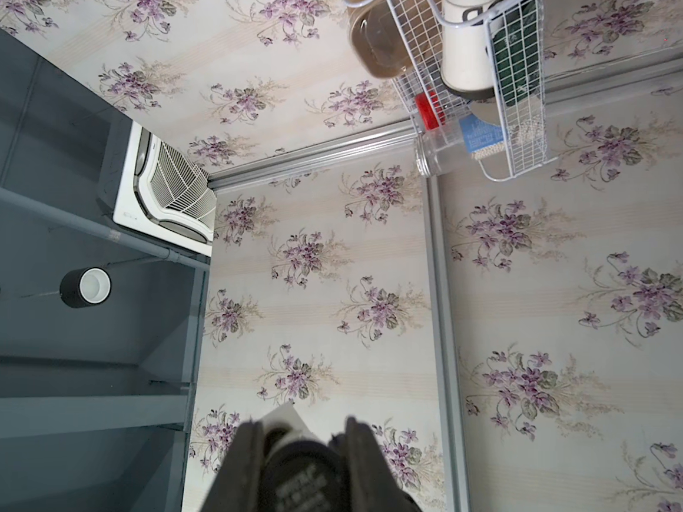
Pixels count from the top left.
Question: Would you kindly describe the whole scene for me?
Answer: The view shows patterned floral panels with grey trim where they meet, and a wire basket holding several items near the top. On the left is a blue-grey area with a vented white fixture and a short dark cylinder with a pale round end. The dark, blurry gripper is visible at the bottom.

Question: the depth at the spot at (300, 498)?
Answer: roughly 81 millimeters

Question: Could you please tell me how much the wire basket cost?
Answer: Sorry, the photo can't show that.

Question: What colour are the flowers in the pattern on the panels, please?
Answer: Mostly purple.

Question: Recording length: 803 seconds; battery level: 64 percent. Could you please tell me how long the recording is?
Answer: The recording is 803 seconds long.

